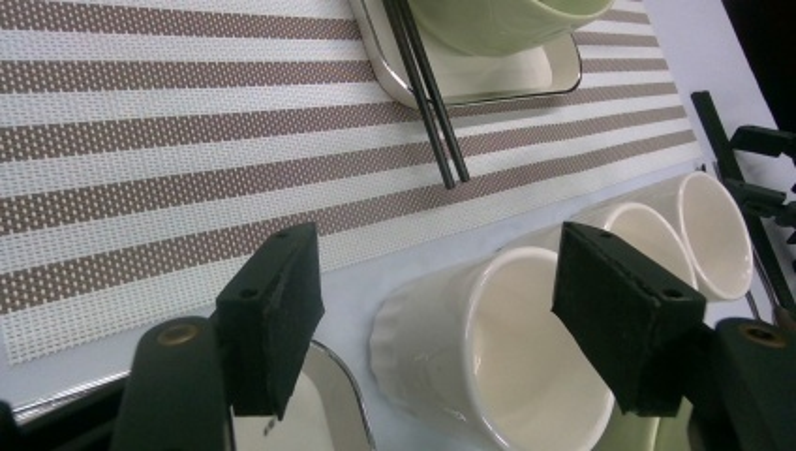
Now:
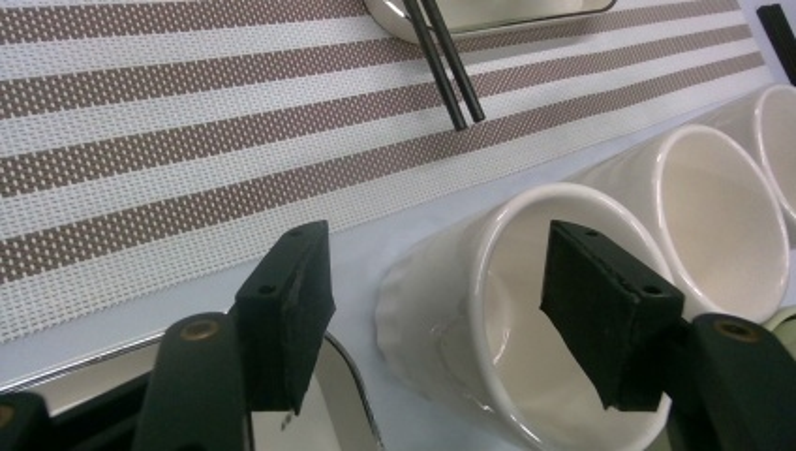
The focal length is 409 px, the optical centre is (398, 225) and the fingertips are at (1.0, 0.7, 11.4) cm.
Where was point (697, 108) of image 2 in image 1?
[641, 175]
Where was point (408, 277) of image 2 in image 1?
[403, 311]
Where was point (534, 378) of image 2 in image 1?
[508, 397]
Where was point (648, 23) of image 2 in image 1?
[604, 100]
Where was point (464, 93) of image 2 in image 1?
[452, 153]
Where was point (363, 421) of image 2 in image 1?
[360, 430]
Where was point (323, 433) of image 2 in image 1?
[320, 441]
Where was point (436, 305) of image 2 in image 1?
[428, 334]
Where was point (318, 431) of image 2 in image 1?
[314, 439]
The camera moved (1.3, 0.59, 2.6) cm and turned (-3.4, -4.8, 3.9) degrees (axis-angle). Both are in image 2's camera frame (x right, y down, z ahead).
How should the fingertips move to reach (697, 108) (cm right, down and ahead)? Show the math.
Same point in image 1: (641, 175)
Lens distortion: small
With the camera's turn undone = (641, 175) rotated by (3.4, 4.8, -3.9) degrees = (688, 128)
Disparity in y = 128 - 108 = 20 px
Pixels from centre = 128 - 225 = -97 px
Depth = (focal length * move down - pixels from centre * move ahead) / disparity = (409 * 0.59 - (-97) * 2.6) / 20 = (241.31 - (-252.2)) / 20 = 493.51 / 20 = 24.7 cm
Right of the camera ~ 18.3 cm
Down from the camera ~ -7.2 cm
From the fingertips = (right, down, depth) - fingertips = (18.3, -7.2, 24.7) - (1.0, 0.7, 11.4) = (17.3, -7.9, 13.3) cm
Between the fingers? no
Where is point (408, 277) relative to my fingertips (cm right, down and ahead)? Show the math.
Same point in image 1: (403, 311)
Lens distortion: small
With the camera's turn undone = (403, 311) rotated by (3.4, 4.8, -3.9) degrees = (442, 285)
Disparity in x = 442 - 408 = 34 px
Pixels from centre = 442 - 398 = 44 px
Depth = (focal length * move right - pixels from centre * move ahead) / disparity = (409 * 1.3 - 44 * 2.6) / 34 = (531.7 - 114.4) / 34 = 417.3 / 34 = 12.3 cm
Right of the camera = (x - centre x) * depth / focal length = (408 - 398) * 12.3 / 409 = 0.3 cm
Down from the camera = (y - centre y) * depth / focal length = (277 - 225) * 12.3 / 409 = 1.6 cm
From the fingertips = (right, down, depth) - fingertips = (0.3, 1.6, 12.3) - (1.0, 0.7, 11.4) = (-0.7, 0.9, 0.9) cm
Between the fingers? maybe
